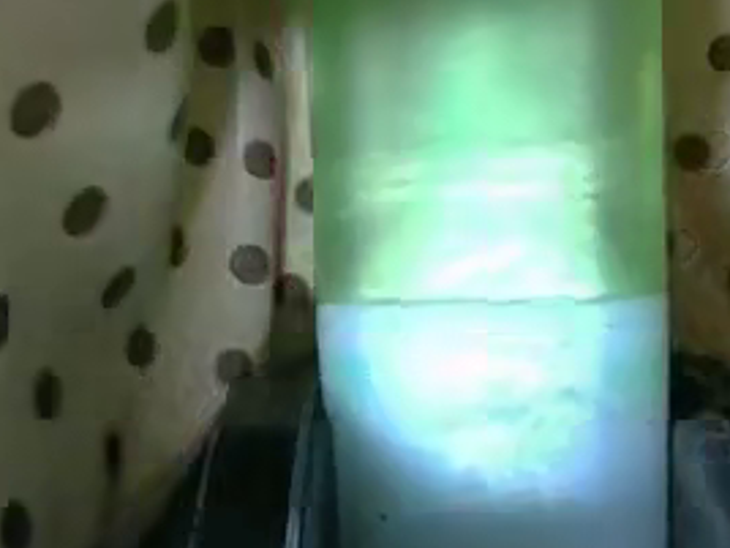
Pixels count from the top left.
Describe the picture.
A blurry close-up shows a brightly lit object, green above and pale blue below, in front of pale material with dark dots.
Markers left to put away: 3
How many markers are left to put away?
There are 3 markers left to put away.
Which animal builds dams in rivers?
The beaver
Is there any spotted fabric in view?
Yes, there is.
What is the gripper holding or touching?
Can't tell for sure
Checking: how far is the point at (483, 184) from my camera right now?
0.080 metres
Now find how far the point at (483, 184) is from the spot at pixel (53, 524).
0.040 metres
